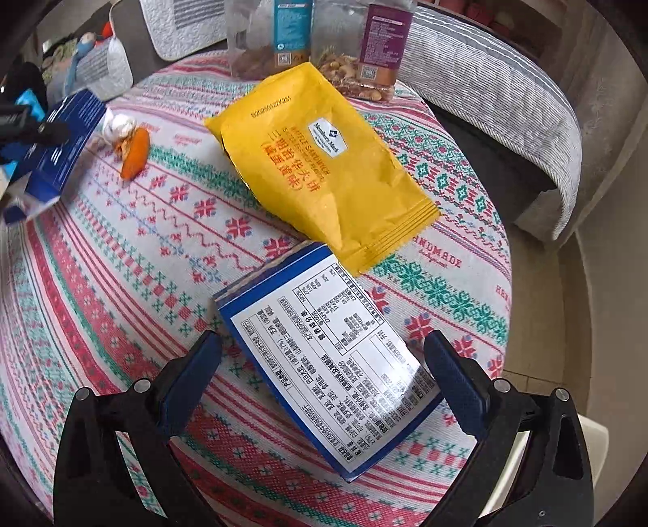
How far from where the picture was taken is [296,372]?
8.9 cm

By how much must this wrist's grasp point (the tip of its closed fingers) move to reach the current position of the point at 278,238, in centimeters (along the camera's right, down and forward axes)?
(-2.7, -5.1, 0.7)

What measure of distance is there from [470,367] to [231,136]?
0.505 ft

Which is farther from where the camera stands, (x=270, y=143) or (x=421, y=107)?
(x=421, y=107)

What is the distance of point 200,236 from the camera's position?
13.3 cm

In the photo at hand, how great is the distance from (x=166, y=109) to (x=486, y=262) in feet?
1.10

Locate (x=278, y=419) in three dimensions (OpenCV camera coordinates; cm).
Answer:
(-2.0, 6.9, 9.5)

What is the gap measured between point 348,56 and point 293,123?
0.494 ft

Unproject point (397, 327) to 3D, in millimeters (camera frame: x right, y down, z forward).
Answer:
(36, 31, 119)

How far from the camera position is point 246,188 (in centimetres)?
15.2

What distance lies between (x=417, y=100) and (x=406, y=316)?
0.26 m

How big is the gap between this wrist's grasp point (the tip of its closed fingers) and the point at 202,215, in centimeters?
10.2

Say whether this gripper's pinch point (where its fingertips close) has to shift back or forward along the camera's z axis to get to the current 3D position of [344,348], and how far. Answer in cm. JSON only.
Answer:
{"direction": "back", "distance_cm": 3.5}

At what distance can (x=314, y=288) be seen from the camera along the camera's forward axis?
0.343 feet

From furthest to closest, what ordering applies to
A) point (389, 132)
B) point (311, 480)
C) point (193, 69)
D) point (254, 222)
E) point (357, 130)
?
point (193, 69) → point (389, 132) → point (254, 222) → point (357, 130) → point (311, 480)

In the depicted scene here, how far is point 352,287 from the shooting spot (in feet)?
0.35

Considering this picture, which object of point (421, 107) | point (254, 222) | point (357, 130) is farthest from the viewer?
point (421, 107)

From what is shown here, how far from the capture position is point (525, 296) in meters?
0.43

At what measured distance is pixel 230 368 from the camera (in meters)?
0.10

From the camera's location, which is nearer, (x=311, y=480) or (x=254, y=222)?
(x=311, y=480)

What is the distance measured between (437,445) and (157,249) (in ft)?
0.62

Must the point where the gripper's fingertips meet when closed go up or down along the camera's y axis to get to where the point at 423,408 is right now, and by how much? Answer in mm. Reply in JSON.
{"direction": "down", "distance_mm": 23}

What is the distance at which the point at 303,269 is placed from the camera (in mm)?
109

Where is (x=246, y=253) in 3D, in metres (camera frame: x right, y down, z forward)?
(-0.042, -0.006, 0.131)

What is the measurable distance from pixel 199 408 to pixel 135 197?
0.15 m

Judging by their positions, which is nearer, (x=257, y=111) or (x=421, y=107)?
(x=257, y=111)

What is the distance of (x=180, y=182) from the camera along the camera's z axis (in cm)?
15.1
